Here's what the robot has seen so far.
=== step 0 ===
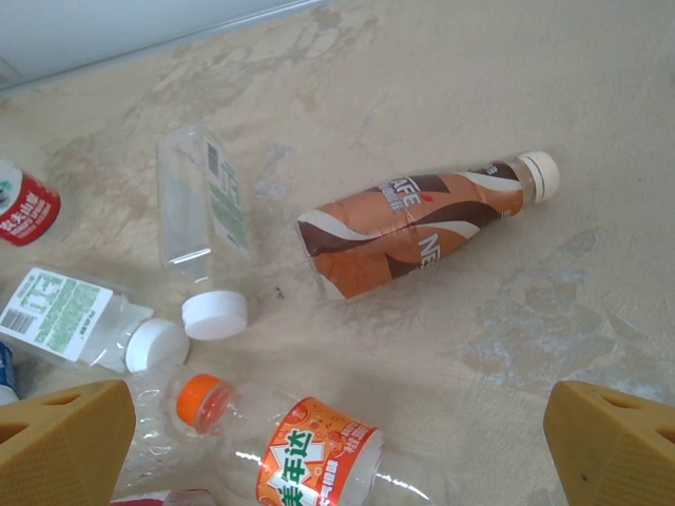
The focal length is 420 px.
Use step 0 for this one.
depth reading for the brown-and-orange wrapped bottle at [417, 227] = 23.7 cm
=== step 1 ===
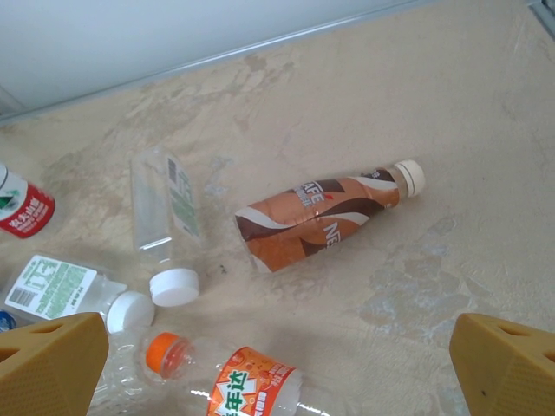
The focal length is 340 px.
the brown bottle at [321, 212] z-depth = 26.8 cm
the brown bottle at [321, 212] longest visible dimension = 16.0 cm
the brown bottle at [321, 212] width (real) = 5.1 cm
